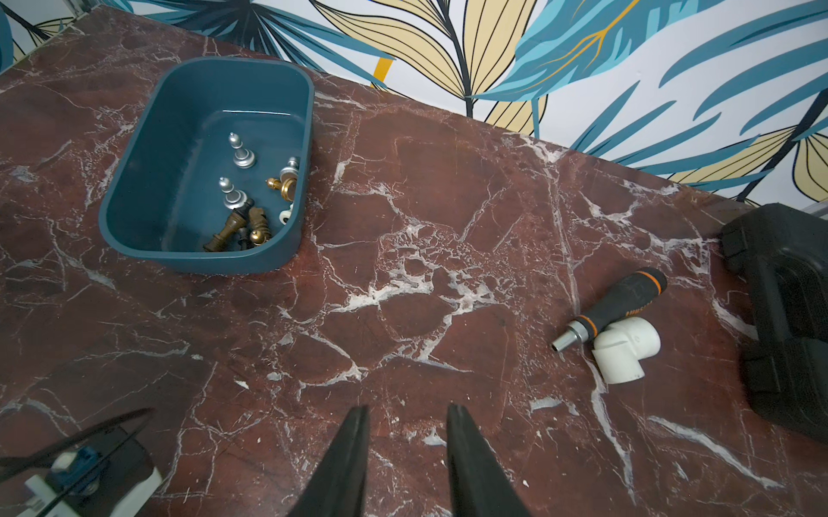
For my lab report, what is the width of the white elbow fitting at (627,351)?
Answer: 2.5 inches
How far does the white elbow fitting at (627,351) lie from the point of view of this shot?
Answer: 11.1 inches
distance from the white elbow fitting at (627,351) to the black-handled screwdriver at (622,300)?
Answer: 2.1 inches
